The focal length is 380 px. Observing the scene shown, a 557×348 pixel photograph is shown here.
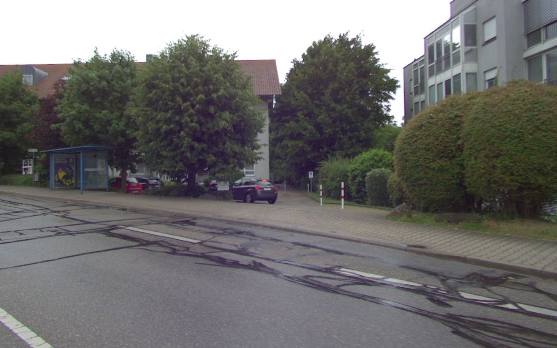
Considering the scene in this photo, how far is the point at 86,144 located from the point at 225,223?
40.7ft

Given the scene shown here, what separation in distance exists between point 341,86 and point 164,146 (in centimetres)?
1953

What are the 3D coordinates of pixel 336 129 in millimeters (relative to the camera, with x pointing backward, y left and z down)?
(-30839, -4559, -3461)

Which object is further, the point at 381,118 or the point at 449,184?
the point at 381,118

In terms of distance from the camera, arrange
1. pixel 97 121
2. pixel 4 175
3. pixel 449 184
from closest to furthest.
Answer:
pixel 449 184, pixel 97 121, pixel 4 175

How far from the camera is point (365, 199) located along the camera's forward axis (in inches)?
865

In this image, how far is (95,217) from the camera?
41.4 ft

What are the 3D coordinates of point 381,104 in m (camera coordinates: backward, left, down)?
(-32.77, -8.57, -5.70)

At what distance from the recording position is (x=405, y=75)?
122 ft

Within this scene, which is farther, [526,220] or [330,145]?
[330,145]

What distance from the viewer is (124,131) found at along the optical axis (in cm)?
1988

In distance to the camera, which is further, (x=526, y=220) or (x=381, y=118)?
(x=381, y=118)

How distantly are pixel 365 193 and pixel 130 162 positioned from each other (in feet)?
43.5

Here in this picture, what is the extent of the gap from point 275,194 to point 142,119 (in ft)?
27.9

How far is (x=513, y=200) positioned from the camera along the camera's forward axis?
925 centimetres

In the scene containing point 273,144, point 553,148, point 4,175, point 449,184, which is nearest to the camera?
point 553,148

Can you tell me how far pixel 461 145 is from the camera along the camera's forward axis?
377 inches

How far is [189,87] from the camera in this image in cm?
1563

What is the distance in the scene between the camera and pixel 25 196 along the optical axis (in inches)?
859

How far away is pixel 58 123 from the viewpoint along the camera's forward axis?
22.4 meters

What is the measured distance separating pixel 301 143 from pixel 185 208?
61.4 feet

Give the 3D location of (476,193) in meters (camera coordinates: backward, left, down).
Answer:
(-10.58, -5.16, 0.48)

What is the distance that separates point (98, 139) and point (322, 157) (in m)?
18.8
